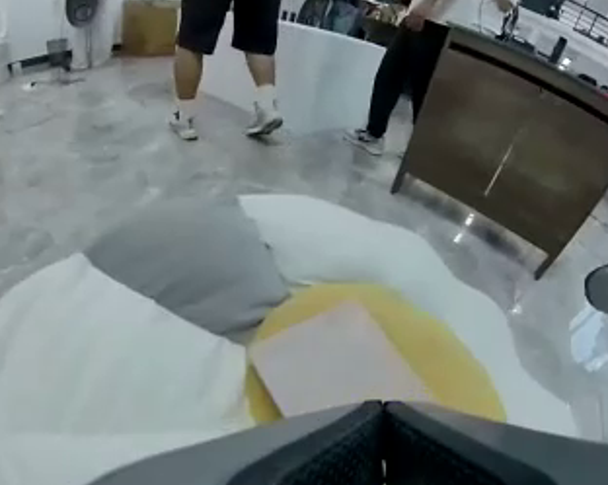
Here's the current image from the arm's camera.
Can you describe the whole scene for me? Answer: The view looks down over white and gray cushions and a round yellow piece with a pale, flat, square-cornered item on top. Beyond them is a shiny gray floor where two people are standing, seen only in part, near a curved white surface. A brown desk or counter with items on top stands at the right.
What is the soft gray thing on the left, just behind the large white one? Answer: A gray pillow or cushion.
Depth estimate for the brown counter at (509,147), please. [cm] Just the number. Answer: 85.6
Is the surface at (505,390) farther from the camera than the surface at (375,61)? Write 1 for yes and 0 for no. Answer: 0
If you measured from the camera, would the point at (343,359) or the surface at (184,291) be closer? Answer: point at (343,359)
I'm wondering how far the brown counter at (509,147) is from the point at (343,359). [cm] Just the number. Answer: 97.7
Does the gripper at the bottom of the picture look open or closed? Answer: It looks closed.
